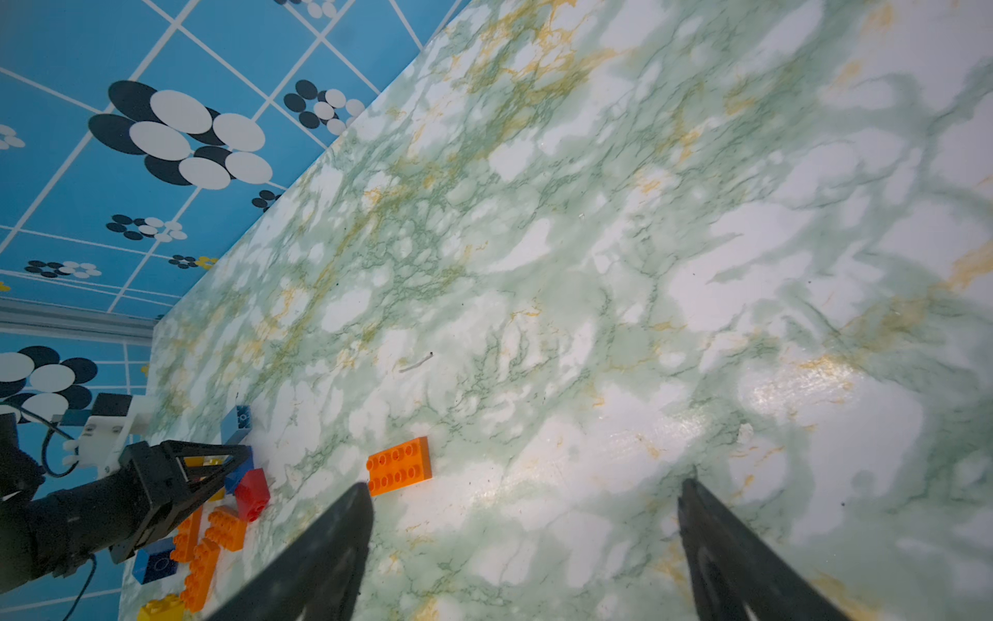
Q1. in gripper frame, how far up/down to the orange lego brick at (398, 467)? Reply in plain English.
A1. Move 15.3 cm down.

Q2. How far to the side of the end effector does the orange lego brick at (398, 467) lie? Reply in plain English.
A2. It's 10.3 cm left.

